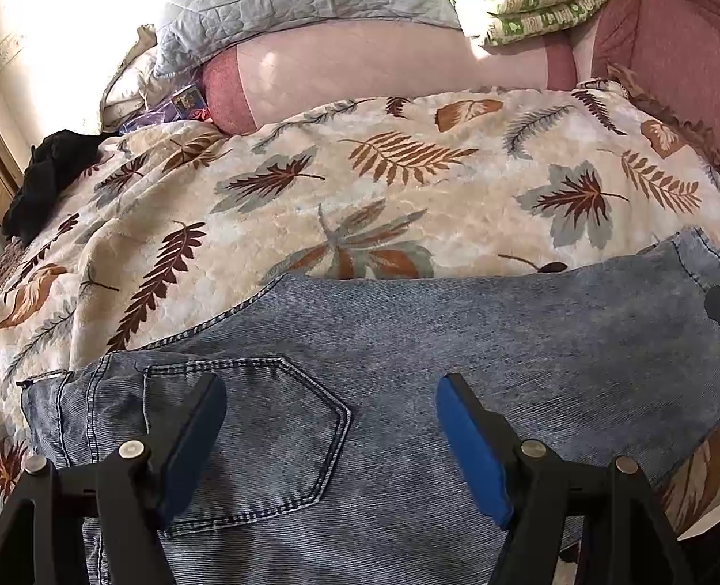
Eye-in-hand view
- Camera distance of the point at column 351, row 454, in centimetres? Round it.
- 19 centimetres.
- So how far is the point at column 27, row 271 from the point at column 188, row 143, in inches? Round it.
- 15 inches.
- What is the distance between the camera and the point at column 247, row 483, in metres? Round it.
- 0.18 metres.
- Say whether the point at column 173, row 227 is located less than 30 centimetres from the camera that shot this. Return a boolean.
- False
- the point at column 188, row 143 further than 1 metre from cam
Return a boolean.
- False
